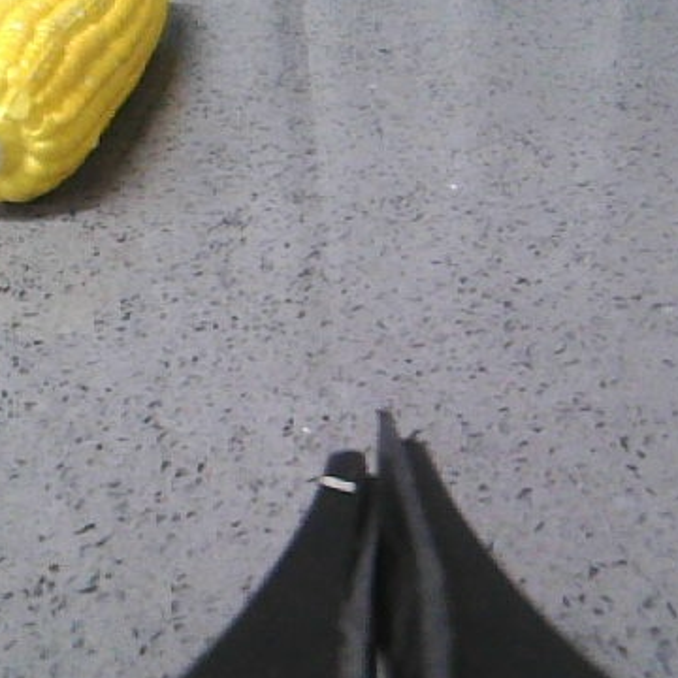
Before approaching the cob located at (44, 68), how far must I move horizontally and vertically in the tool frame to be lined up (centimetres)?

Move 9.4 centimetres to the left and 3.1 centimetres up.

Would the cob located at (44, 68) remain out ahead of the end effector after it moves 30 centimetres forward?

nope

